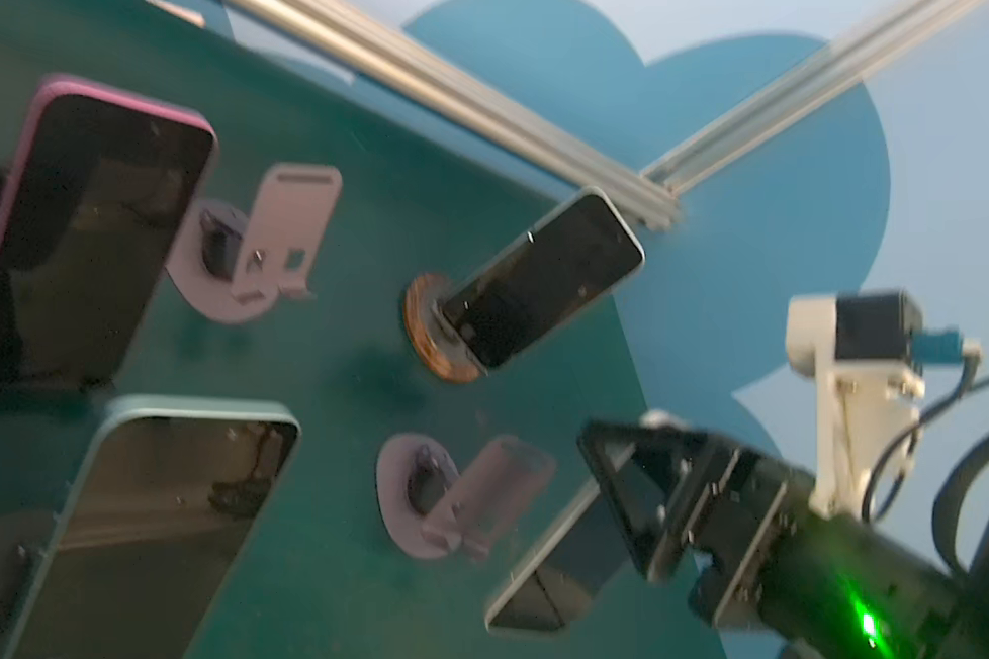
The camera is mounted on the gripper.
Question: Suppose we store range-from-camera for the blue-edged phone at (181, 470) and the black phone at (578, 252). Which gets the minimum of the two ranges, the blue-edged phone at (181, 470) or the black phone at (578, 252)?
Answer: The blue-edged phone

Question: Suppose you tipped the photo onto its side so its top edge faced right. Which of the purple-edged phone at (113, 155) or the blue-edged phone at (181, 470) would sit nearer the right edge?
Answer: The purple-edged phone

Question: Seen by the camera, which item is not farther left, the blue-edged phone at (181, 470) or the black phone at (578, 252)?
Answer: The black phone

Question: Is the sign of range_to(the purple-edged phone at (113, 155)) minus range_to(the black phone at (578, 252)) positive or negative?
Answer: Negative

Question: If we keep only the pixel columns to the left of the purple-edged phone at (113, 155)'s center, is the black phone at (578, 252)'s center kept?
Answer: No

